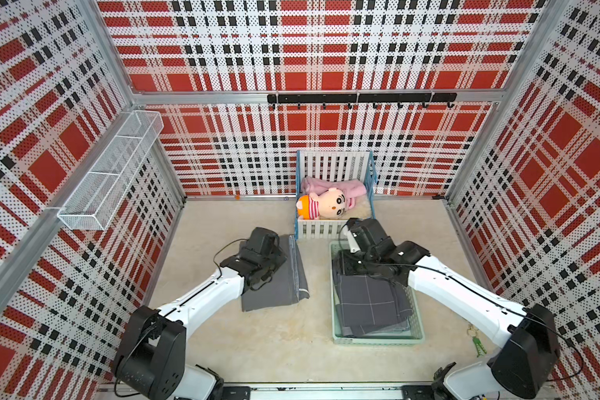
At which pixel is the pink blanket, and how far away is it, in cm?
(309, 185), 107.9 cm
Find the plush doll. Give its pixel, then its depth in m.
(332, 203), 1.026 m
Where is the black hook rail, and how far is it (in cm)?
(349, 99), 89.3 cm
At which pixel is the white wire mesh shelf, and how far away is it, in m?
(92, 204), 0.699 m
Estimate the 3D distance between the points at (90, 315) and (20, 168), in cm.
39.8
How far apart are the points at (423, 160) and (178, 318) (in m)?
1.06
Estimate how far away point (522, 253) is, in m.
0.88
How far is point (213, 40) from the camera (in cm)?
80.4
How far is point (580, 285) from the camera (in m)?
0.69
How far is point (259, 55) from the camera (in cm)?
83.7
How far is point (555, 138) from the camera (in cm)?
77.9
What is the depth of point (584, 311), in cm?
68.6
